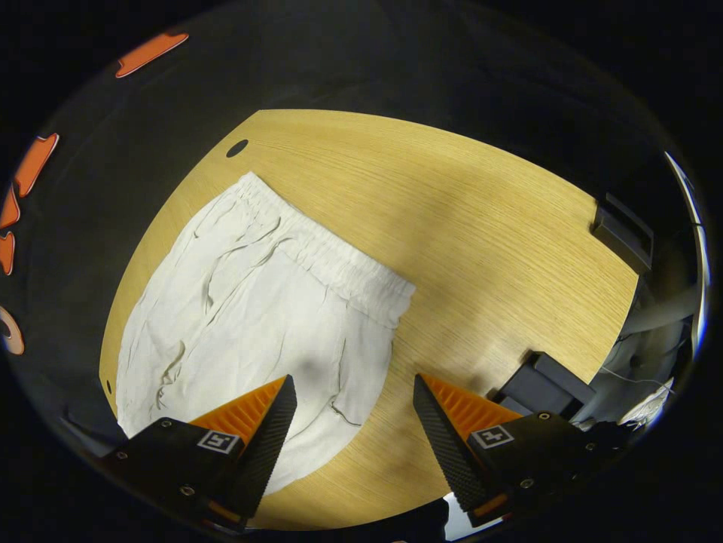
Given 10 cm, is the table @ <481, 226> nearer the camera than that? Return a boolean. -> false
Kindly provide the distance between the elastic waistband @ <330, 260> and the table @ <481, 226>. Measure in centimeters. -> 13.1 cm
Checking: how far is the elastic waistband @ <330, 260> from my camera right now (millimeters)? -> 200 mm
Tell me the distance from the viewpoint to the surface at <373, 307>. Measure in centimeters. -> 17.6 cm
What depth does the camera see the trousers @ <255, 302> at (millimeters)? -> 204 mm
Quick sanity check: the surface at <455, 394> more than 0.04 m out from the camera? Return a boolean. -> true
